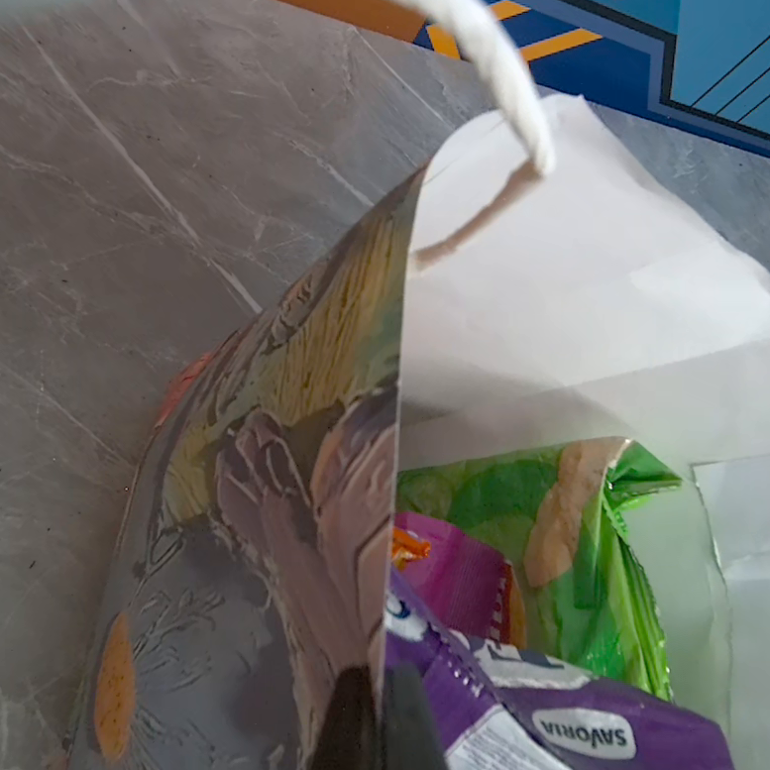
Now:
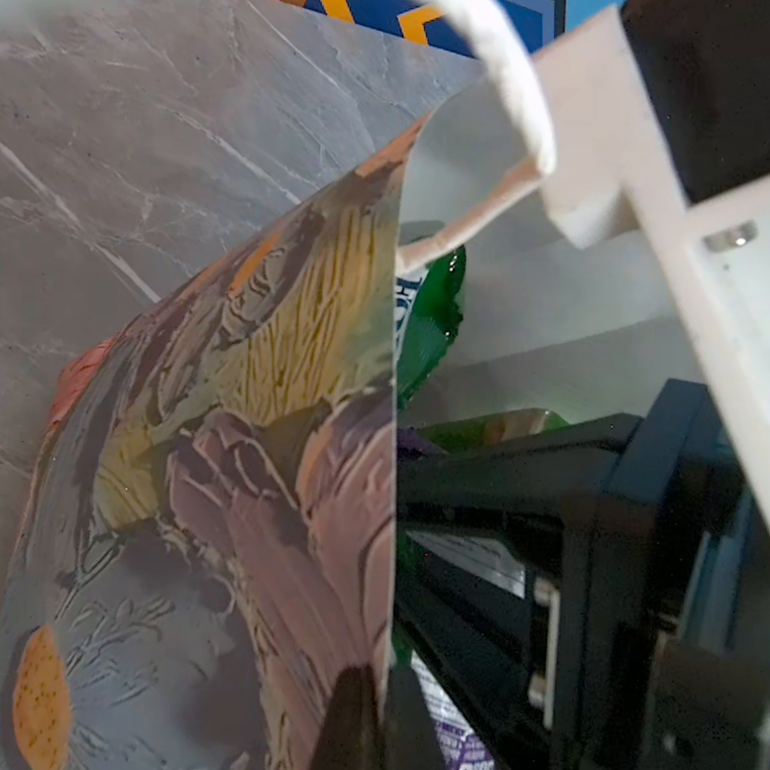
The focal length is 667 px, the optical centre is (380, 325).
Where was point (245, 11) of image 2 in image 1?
[358, 46]
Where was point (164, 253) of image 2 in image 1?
[271, 272]
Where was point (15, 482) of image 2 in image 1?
[128, 478]
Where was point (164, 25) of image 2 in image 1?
[283, 57]
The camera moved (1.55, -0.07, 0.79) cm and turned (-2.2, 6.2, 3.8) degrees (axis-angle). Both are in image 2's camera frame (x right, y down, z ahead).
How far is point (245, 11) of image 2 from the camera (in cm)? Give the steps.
In image 1: (358, 46)
Lens distortion: small, but non-square pixels can throw off triangulation
Depth by eye: about 52.5 cm
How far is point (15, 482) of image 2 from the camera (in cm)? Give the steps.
In image 1: (128, 478)
Lens distortion: small, but non-square pixels can throw off triangulation
Depth by eye: about 32.7 cm
